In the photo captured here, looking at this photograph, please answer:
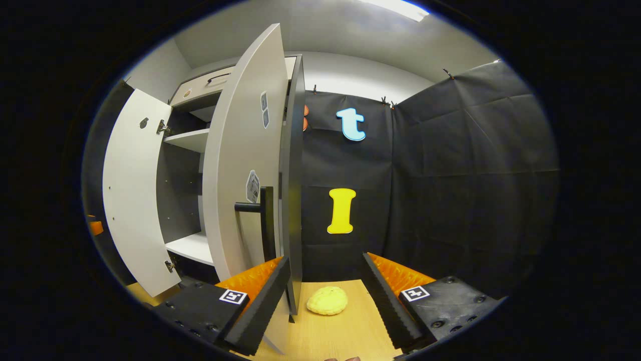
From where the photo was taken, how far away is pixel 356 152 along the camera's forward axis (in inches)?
39.66

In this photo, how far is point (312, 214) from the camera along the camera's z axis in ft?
3.097

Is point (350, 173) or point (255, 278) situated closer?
point (255, 278)

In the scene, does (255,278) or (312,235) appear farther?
(312,235)

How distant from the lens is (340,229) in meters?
0.970

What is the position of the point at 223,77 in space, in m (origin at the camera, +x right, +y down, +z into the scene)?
(-0.326, -0.403, 0.345)

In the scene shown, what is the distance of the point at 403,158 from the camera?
3.140 feet

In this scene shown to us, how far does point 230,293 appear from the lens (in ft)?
0.204

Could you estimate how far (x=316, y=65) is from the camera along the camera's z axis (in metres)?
1.186

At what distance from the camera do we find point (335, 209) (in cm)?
96.9

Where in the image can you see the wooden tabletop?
(346, 330)

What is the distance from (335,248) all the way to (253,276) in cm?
96.0

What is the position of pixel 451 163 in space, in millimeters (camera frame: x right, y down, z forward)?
(645, -119, 596)

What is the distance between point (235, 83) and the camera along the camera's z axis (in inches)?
4.15

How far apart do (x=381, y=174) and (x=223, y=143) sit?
1.048m

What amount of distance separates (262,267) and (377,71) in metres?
2.181

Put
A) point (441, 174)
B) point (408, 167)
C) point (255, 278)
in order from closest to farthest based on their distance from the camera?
point (255, 278) < point (441, 174) < point (408, 167)

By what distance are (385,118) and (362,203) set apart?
0.769 m
